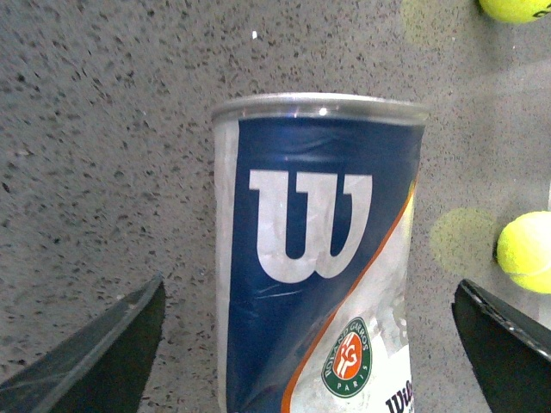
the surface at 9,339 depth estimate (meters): 0.105
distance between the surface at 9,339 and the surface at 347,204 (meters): 0.110
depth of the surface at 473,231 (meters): 0.285
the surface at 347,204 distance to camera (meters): 0.097
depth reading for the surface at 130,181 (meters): 0.123
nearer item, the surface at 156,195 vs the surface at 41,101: surface at 41,101
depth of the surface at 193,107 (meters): 0.134
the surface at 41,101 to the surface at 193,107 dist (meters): 0.050
